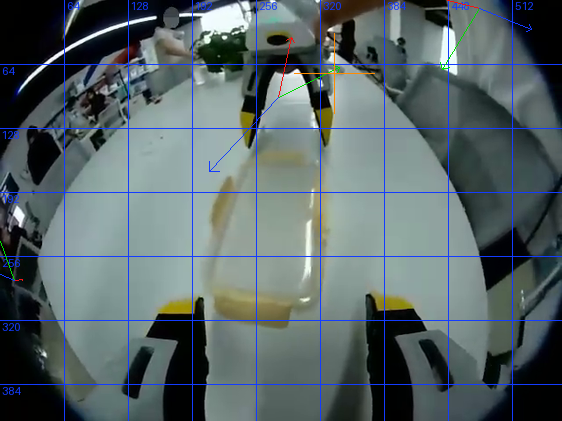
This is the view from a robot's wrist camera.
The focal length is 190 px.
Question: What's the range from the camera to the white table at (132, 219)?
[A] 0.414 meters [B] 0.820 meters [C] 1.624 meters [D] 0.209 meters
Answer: [D]

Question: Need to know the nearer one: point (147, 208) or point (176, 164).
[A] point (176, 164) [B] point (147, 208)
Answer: [B]

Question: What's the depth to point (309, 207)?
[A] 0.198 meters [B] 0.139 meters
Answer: [A]

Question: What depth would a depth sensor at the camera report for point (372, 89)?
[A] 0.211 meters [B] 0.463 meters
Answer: [B]

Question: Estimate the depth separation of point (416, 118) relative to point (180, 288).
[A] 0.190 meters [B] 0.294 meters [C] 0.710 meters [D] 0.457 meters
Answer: [A]

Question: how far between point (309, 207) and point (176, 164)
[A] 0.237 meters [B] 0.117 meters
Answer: [A]

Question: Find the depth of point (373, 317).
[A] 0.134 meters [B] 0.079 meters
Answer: [B]

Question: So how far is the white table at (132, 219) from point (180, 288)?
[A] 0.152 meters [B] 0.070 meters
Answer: [A]

